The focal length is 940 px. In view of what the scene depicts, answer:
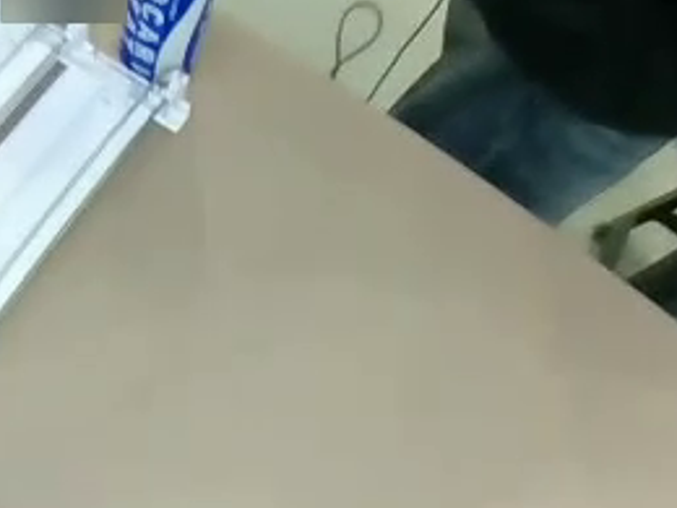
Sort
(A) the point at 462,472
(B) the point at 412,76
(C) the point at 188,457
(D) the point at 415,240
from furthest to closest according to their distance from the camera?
1. (B) the point at 412,76
2. (D) the point at 415,240
3. (A) the point at 462,472
4. (C) the point at 188,457

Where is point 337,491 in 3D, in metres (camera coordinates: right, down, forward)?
(0.000, 0.137, 0.536)

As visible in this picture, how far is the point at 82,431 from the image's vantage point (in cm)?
50.6

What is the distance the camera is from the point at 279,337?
22.10 inches

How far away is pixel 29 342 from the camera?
515mm

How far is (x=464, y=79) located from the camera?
0.82 meters

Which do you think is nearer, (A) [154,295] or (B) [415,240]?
(A) [154,295]

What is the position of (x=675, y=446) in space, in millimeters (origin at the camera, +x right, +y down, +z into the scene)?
(235, 129, 619)

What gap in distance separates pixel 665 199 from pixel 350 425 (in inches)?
50.21

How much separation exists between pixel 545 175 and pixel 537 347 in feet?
0.87

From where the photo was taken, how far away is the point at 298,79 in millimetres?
635

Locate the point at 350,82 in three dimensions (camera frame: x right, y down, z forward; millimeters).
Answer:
(24, -323, 1761)

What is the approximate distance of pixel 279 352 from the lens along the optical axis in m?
0.56

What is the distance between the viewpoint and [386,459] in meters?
0.55

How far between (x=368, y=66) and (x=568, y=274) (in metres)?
1.21

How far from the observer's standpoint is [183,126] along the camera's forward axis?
59.6cm

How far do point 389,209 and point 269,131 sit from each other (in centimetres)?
9.3

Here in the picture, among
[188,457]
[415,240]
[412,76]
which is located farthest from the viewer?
[412,76]

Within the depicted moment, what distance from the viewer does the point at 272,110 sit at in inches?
24.43

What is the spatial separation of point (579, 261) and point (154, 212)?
0.958 ft

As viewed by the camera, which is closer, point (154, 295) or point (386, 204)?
point (154, 295)

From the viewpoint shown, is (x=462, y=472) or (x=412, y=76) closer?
(x=462, y=472)

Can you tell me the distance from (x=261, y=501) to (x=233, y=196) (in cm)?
18.9
